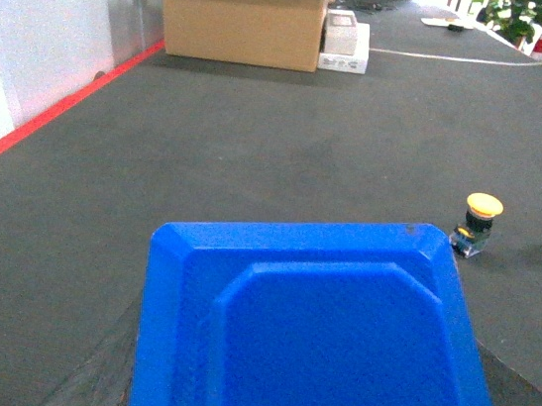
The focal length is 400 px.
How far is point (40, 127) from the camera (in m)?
0.790
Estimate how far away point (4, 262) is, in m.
0.476
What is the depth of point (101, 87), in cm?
98.1
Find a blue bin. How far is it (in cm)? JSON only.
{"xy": [307, 322], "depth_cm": 6.3}
